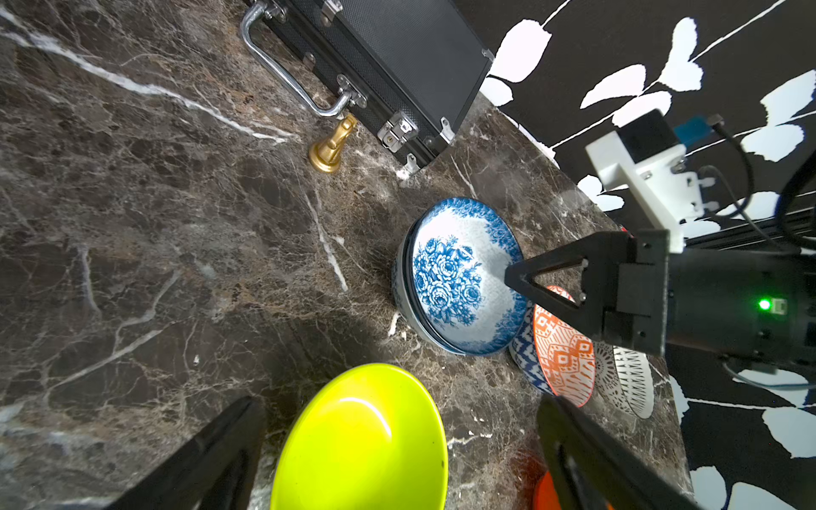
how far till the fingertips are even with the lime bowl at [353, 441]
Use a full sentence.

The gripper's remaining advance to be level with the lime bowl at [353, 441] is 2.4 inches.

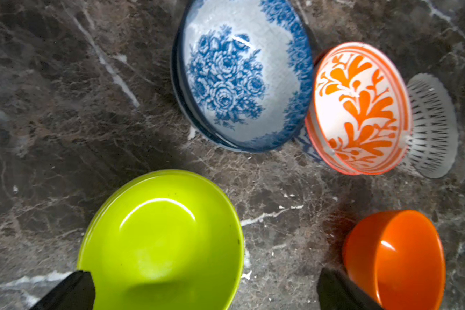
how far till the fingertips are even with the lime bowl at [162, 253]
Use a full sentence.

The gripper's remaining advance to be level with the lime bowl at [162, 253] is 3.0 inches.

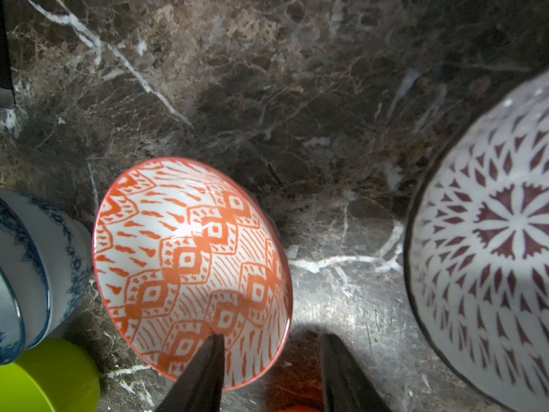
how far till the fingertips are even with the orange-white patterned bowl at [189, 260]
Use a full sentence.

The gripper's remaining advance to be level with the orange-white patterned bowl at [189, 260] is 2.3 inches.

